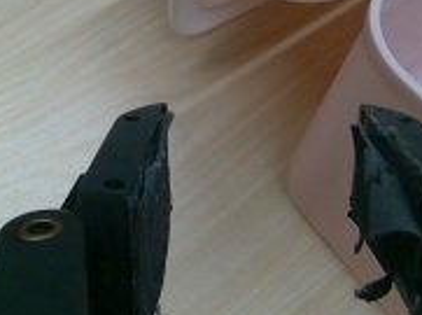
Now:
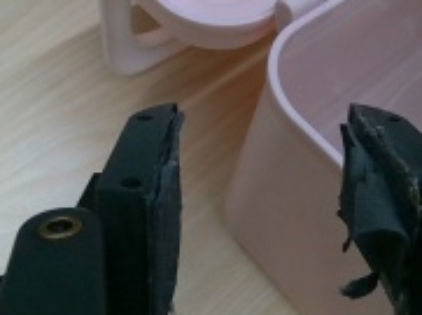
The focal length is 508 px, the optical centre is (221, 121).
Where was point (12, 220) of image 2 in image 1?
[70, 180]
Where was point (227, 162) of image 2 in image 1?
[289, 129]
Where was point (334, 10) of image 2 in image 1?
out of view
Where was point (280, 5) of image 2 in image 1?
out of view
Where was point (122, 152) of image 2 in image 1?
on the gripper
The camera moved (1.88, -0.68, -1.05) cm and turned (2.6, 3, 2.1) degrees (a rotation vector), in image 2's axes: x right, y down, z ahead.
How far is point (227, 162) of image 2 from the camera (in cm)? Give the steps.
In image 1: (289, 129)
Lens distortion: small
Without the rotation = (289, 129) rotated by (-2.6, -3, -2.1) degrees = (263, 150)
Disparity in x = 263 - 227 = 36 px
Pixels from centre = 263 - 221 = 42 px
Depth = (focal length * move right - pixels from centre * move ahead) / disparity = (508 * 1.88 - 42 * (-1.05)) / 36 = (955.04 - (-44.1)) / 36 = 999.14 / 36 = 27.8 cm
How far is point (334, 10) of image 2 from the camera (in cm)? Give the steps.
In image 1: out of view, so can't triangulate
Estimated depth ≈ 17.5 cm
